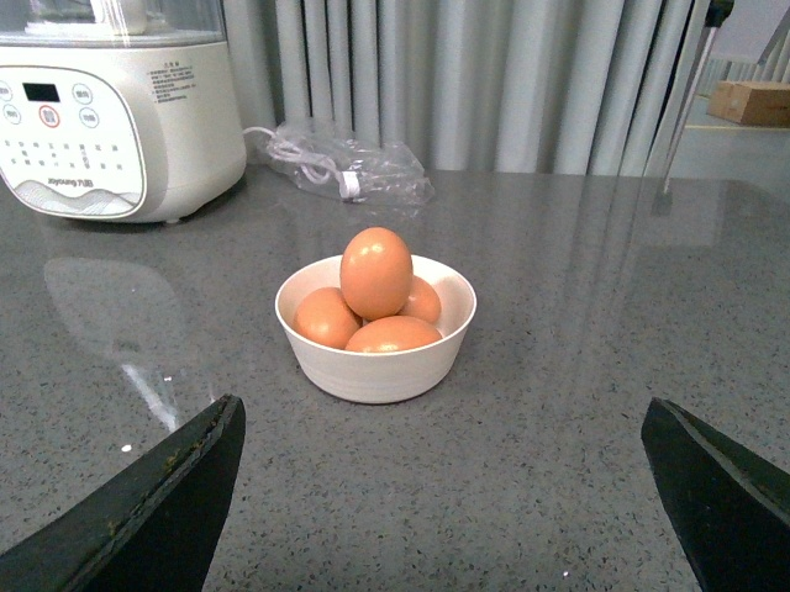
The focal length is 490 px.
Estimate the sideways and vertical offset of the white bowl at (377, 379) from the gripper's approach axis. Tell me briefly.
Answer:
You'd move 18 mm left and 96 mm down.
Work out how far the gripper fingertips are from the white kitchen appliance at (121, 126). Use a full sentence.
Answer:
Right now, the white kitchen appliance at (121, 126) is 441 mm from the gripper tips.
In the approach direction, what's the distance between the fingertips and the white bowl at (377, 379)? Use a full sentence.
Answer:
The approach-axis offset between the TCP and the white bowl at (377, 379) is 129 mm.
